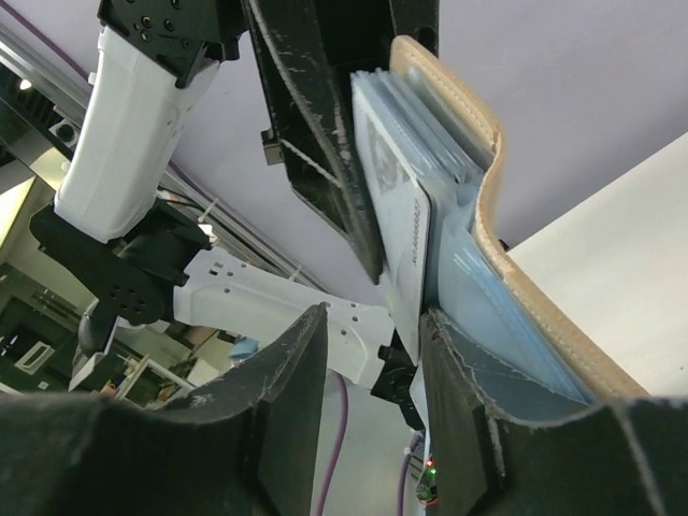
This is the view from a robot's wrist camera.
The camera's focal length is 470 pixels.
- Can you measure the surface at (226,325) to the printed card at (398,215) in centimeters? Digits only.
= 33.1
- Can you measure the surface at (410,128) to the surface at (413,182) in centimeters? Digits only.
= 1.7
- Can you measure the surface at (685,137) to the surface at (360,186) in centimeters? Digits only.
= 54.3
